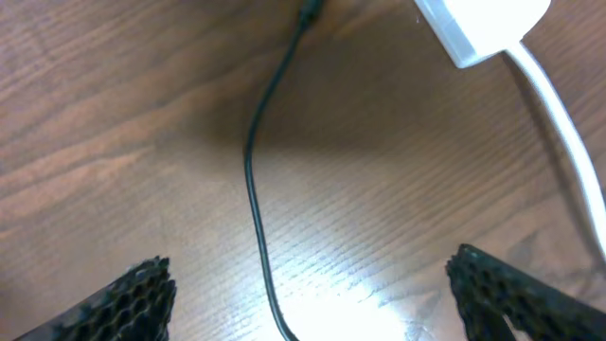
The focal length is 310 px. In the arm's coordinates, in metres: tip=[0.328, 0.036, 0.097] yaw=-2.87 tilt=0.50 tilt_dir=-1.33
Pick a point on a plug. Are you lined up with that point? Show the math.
Plug: at (478, 26)
Going straight down, the gripper lands at: (297, 234)
Gap right in the image ≈ 0.108 m
Gap up in the image ≈ 0.128 m
Image right, in the arm's axes = (cos(yaw), sin(yaw)) = (cos(-2.87), sin(-2.87)) = (-0.963, -0.268)
Image up, in the arm's axes = (-sin(yaw), cos(yaw)) = (0.268, -0.963)
Move = gap right × image right + gap up × image up = 0.108 × (-0.963, -0.268) + 0.128 × (0.268, -0.963) = (-0.070, -0.152) m
Goal = tip + move = (0.328, 0.036) + (-0.070, -0.152) = (0.258, -0.116) m
Length of the move = √((-0.070)² + (-0.152)²) = 0.167 m
Lined up (within 0.02 m)? 0.167 ≥ 0.02, so no
